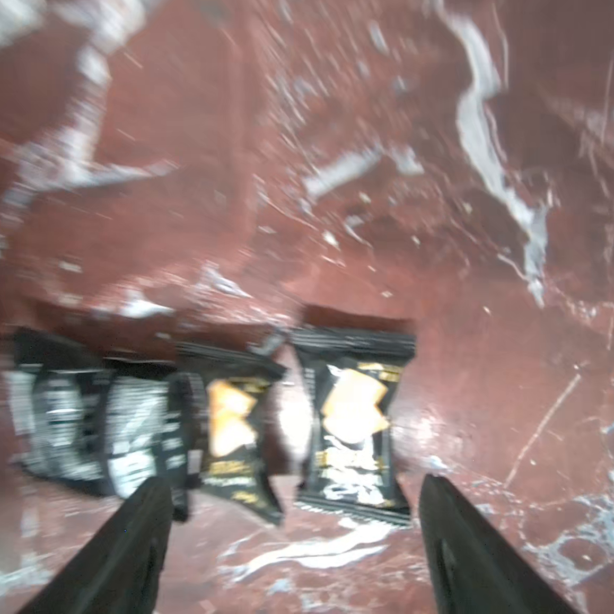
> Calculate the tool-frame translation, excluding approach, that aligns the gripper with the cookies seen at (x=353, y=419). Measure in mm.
26 right, 30 down
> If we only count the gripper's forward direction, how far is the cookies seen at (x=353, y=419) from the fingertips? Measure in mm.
55
